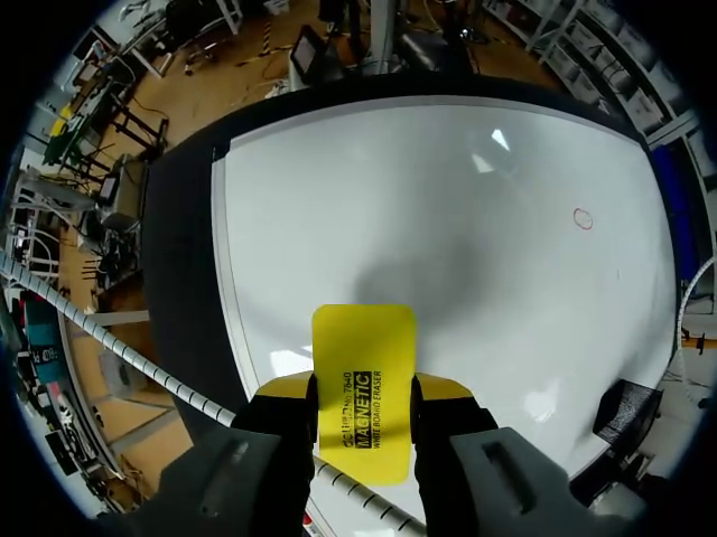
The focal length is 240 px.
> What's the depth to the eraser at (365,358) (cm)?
approximately 9.4 centimeters
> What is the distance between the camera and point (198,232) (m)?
approximately 0.189 meters
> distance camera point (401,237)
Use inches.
approximately 7.1 inches
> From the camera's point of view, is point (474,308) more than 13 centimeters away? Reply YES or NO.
YES
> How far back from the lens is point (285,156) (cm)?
approximately 18.8 centimeters
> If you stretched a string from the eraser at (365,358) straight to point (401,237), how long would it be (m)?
approximately 0.111 meters
